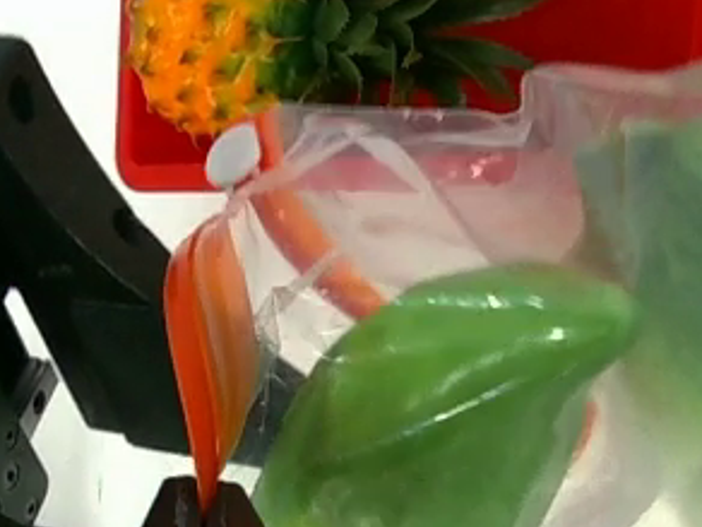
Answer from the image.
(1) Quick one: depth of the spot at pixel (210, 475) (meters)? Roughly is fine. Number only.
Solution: 0.14
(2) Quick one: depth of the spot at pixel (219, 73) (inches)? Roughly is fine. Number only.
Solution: 16
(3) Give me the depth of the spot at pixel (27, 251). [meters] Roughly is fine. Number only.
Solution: 0.17
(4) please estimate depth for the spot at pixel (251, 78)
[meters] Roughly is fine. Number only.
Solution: 0.41
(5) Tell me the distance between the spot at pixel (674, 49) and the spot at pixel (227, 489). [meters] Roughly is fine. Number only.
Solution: 0.31
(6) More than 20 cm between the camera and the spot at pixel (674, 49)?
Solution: Yes
